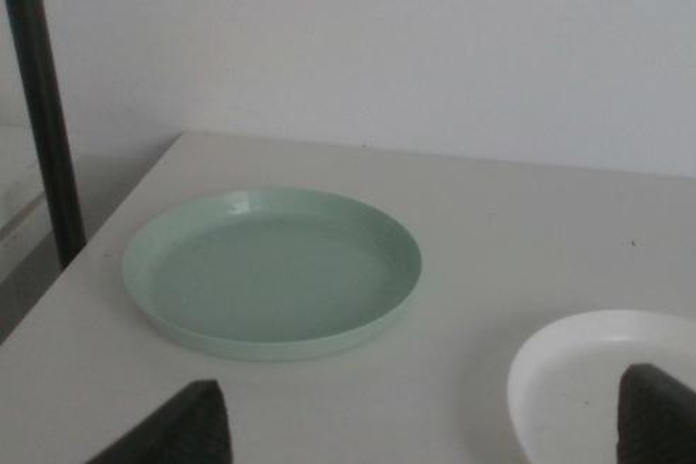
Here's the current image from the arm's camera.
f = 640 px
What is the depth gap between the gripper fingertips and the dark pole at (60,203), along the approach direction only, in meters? 0.307 meters
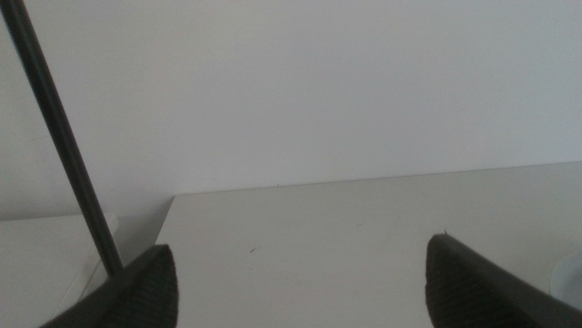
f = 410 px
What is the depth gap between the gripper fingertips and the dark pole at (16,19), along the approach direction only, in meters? 0.268 meters
